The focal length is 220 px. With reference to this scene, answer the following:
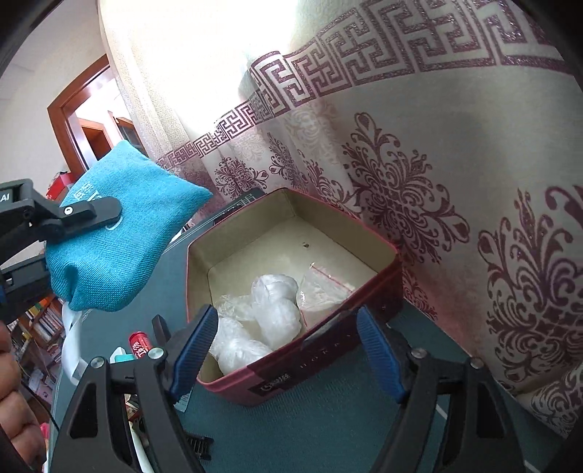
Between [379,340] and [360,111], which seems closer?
[379,340]

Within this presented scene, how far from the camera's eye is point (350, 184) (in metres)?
0.178

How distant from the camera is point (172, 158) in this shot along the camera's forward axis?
1.743ft

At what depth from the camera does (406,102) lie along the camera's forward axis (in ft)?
0.299

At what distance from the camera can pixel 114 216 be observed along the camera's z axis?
10.8 cm

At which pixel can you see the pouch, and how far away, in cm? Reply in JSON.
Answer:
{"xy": [113, 247], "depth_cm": 10.5}

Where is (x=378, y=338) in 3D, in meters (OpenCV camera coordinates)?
(0.037, 0.037, 0.083)

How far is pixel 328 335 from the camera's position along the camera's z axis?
0.140 metres

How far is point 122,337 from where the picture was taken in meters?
0.310

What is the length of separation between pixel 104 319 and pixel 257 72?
23.02 inches

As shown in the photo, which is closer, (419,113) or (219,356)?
(419,113)

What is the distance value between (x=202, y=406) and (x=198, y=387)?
2.3cm

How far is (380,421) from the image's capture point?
110 millimetres

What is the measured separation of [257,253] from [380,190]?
0.658 feet

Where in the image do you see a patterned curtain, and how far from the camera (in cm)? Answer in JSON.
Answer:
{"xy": [437, 218], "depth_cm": 12.9}

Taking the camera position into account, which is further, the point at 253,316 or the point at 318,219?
the point at 318,219

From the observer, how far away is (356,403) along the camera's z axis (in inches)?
5.10

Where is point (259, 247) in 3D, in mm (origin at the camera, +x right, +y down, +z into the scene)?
(-42, -2, 334)

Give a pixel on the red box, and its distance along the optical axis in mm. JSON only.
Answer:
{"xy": [292, 375], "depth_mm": 148}

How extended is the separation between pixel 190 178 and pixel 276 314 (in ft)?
1.789
